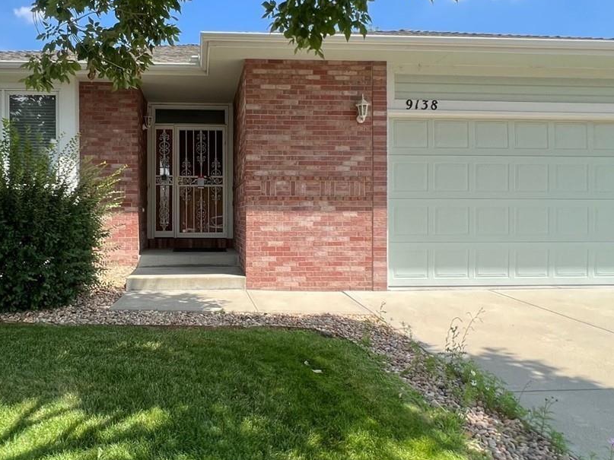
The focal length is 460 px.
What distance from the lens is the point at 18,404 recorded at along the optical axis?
270 cm

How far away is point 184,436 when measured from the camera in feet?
8.31

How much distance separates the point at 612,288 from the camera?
7866 mm

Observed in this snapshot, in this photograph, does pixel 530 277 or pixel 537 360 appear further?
pixel 530 277

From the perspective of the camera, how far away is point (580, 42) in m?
7.01

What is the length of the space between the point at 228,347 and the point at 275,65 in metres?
4.27

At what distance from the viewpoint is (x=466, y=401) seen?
3.47 m

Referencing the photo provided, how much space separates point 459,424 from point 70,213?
4.38 metres

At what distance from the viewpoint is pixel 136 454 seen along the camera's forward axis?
2321 millimetres

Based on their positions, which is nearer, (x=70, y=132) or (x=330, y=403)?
(x=330, y=403)

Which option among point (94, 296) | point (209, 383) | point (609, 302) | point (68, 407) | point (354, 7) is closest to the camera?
point (68, 407)

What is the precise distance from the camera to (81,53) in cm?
459

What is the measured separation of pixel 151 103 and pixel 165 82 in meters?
1.36

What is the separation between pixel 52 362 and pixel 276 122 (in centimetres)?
447

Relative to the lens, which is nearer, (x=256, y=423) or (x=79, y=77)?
(x=256, y=423)

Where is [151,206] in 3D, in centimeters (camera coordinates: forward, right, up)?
(893, -323, 49)

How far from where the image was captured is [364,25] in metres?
4.22

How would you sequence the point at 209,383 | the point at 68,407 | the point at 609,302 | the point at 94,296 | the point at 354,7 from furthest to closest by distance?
the point at 609,302 > the point at 94,296 > the point at 354,7 > the point at 209,383 > the point at 68,407

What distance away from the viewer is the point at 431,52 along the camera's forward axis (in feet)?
22.1

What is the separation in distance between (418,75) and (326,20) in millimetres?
3507

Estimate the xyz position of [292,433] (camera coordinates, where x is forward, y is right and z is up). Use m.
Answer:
(2.72, -0.12, -1.17)

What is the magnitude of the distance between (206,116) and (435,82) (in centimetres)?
450

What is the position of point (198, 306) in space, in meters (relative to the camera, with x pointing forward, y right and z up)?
(5.58, -1.41, -0.93)
